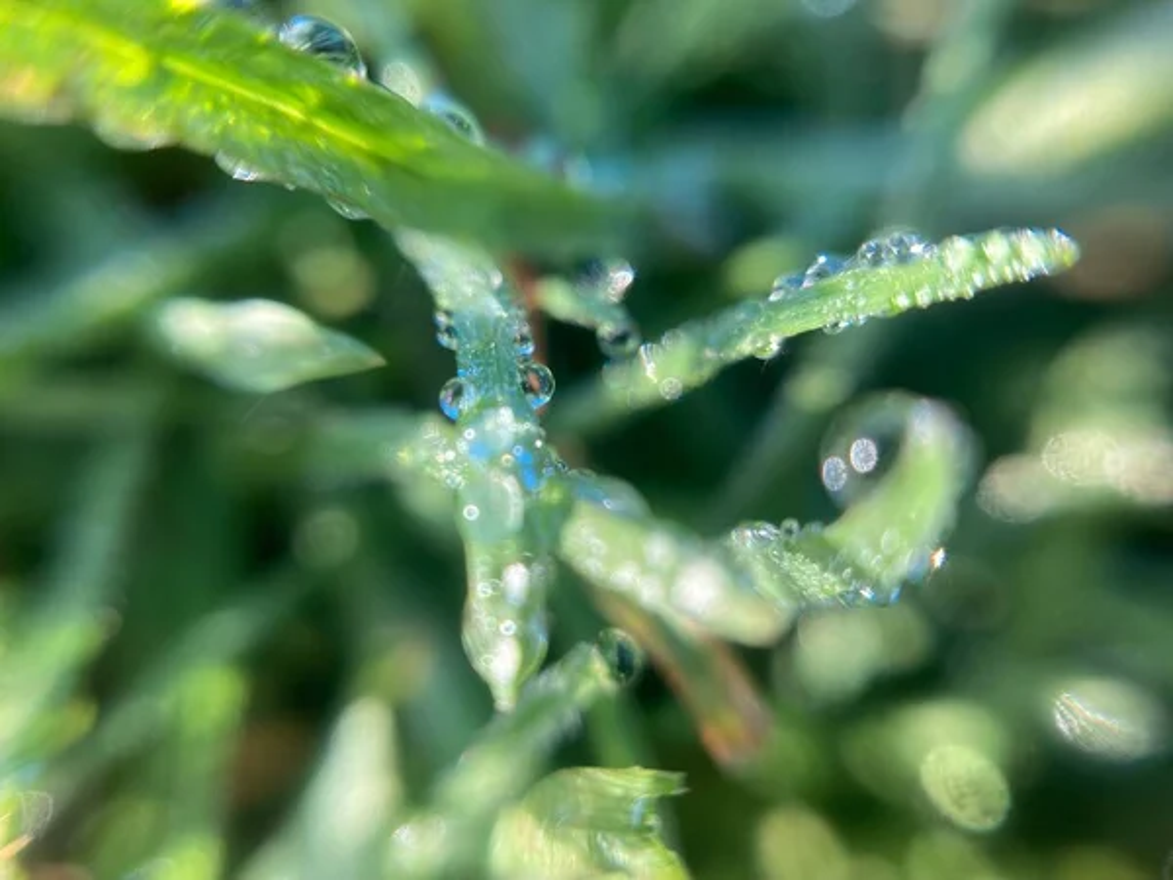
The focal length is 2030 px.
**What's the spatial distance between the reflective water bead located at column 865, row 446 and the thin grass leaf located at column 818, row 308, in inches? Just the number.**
0.5

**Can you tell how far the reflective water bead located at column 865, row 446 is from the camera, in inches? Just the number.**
2.3

